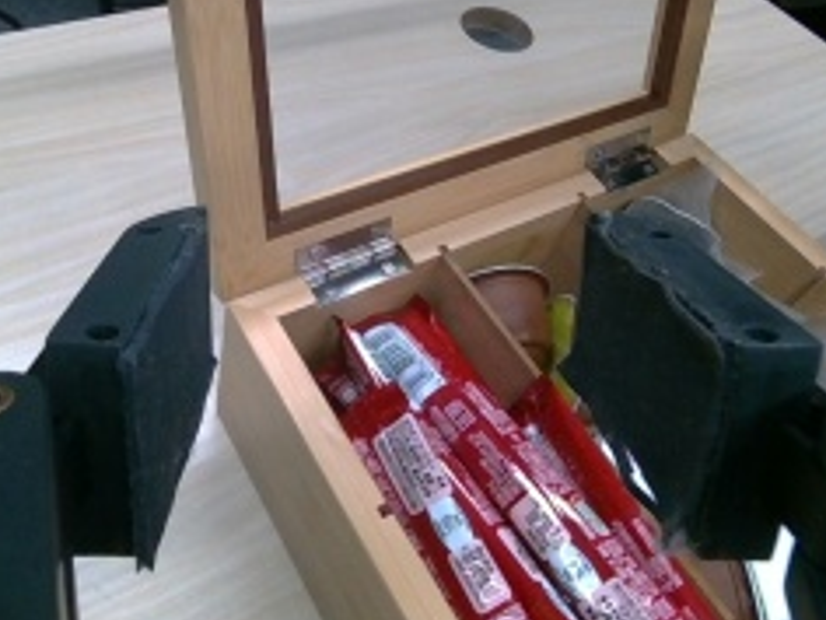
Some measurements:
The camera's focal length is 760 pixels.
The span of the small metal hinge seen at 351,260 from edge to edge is 1.9 cm.
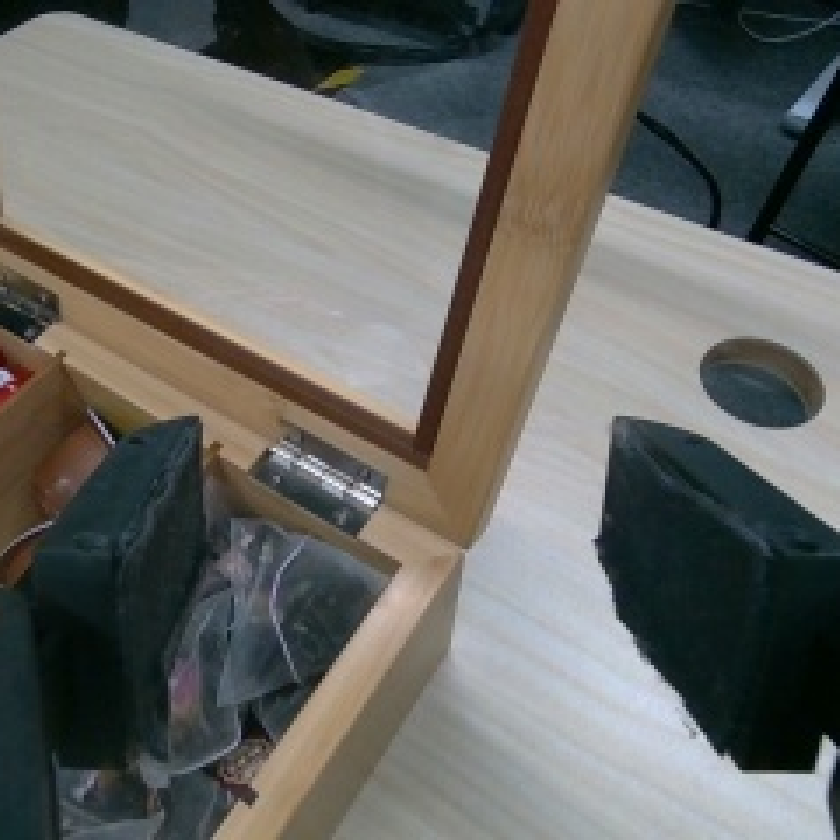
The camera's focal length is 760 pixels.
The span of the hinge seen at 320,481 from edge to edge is 1.9 cm.
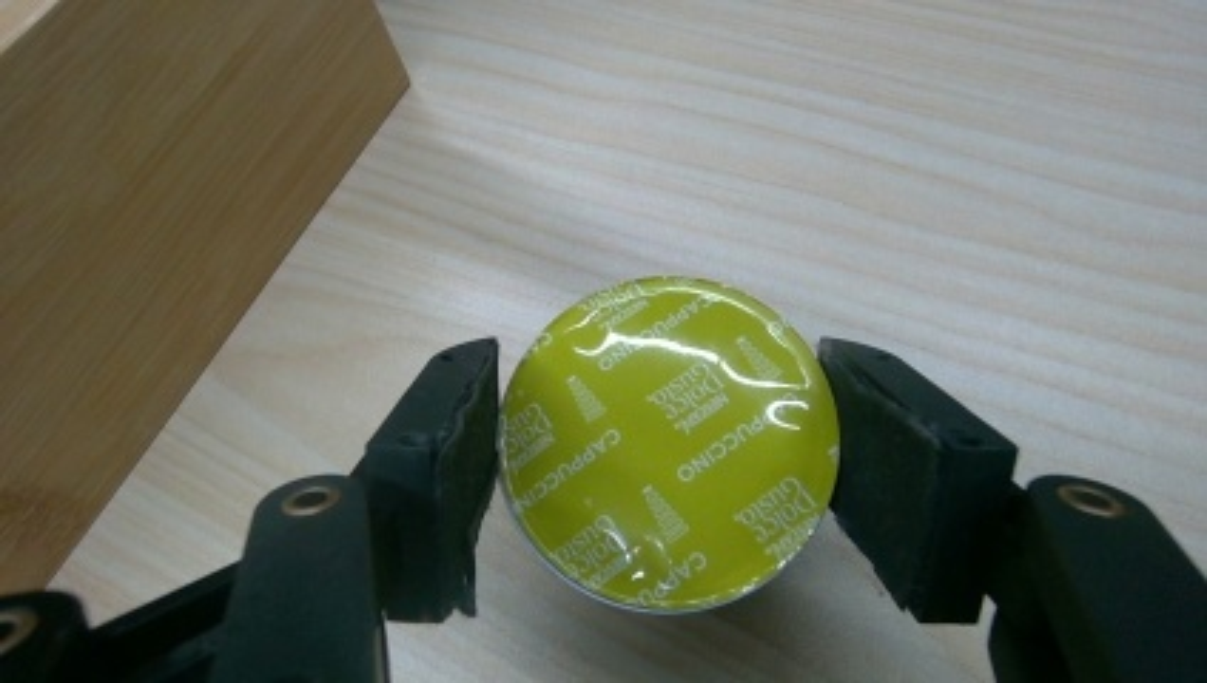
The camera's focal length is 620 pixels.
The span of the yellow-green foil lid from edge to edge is 4.5 cm.
